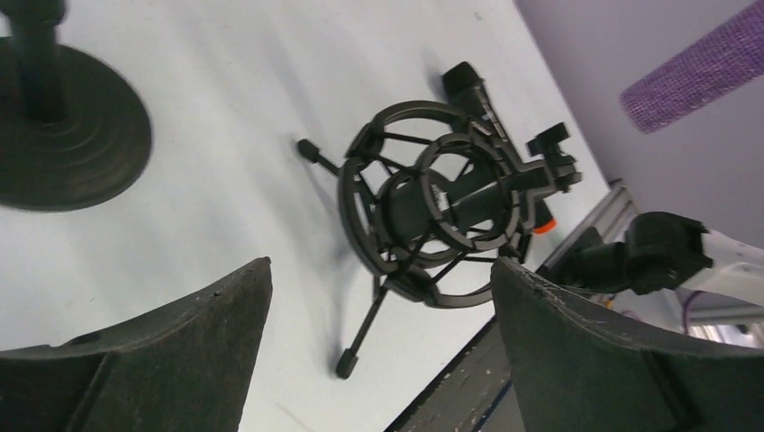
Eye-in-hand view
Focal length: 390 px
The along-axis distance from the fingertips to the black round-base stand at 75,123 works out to 11.3 cm.
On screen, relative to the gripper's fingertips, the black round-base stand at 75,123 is higher.
